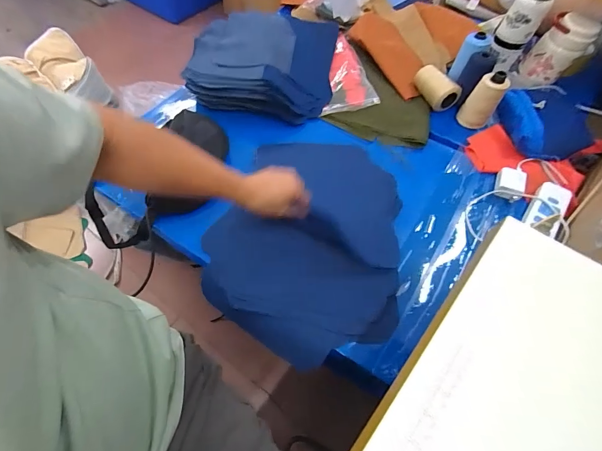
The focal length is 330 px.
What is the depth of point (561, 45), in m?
0.790
